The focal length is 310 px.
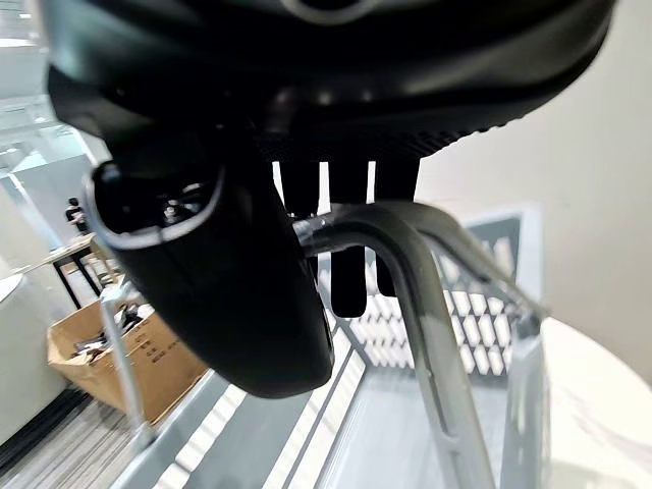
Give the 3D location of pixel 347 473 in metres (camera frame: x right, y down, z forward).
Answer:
(0.027, 0.259, 0.362)

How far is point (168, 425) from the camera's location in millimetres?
256

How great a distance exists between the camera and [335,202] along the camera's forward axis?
10.0cm

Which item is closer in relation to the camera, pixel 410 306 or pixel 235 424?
pixel 410 306

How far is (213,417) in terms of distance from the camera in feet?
0.925

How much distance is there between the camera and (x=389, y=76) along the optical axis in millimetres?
52

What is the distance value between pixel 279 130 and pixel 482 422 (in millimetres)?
415

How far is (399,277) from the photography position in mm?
86

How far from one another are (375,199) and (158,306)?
7.5 cm

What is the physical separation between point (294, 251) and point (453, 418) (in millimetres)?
73

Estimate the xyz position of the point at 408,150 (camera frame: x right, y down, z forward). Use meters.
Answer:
(0.020, -0.025, 0.074)

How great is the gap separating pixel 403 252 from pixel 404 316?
0.064 ft

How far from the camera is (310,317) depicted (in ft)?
0.248

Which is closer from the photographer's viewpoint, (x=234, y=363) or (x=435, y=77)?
(x=435, y=77)

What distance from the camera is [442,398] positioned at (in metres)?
0.091

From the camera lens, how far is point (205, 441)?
273 mm

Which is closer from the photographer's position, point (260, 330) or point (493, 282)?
point (260, 330)

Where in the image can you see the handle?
[419, 274]
